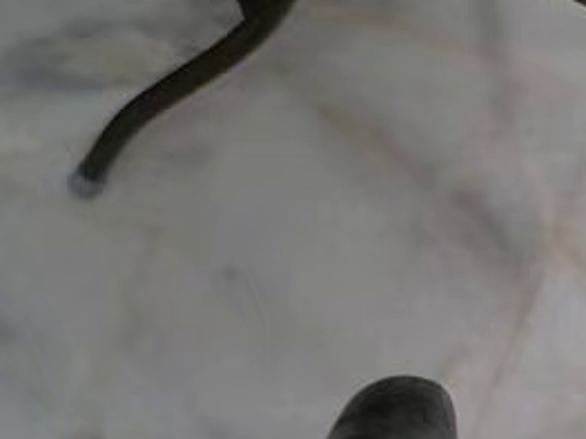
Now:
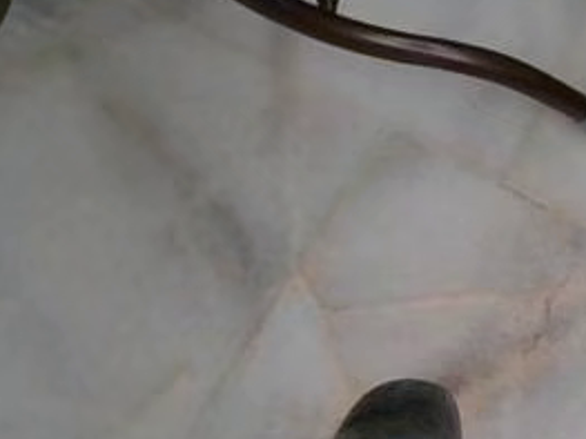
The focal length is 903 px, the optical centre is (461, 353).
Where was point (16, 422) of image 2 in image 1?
[299, 429]
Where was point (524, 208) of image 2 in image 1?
out of view
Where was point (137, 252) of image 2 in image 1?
[388, 249]
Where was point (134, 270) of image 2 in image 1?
[390, 267]
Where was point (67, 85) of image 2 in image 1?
[280, 100]
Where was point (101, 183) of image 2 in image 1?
[336, 188]
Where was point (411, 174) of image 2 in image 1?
out of view
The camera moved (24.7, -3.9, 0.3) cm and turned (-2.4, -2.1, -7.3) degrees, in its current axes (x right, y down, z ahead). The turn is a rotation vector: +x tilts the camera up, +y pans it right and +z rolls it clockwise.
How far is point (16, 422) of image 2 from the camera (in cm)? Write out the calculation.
In image 1: (299, 429)
Lens distortion: small
Corrected for the turn = (299, 429) rotated by (2.4, 2.1, 7.3) degrees = (327, 372)
Shift in x = 327 - 16 = 311 px
Pixels from centre = 327 - 461 = -134 px
Depth = (focal length × move right - pixels from centre × move ahead) / shift = (903 × 24.7 - (-134) × 0.3) / 311 = (22304.1 - (-40.2)) / 311 = 22344.3 / 311 = 71.8 cm
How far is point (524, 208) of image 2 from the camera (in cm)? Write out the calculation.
In image 1: out of view, so can't triangulate
Depth by eye ≈ 72.2 cm
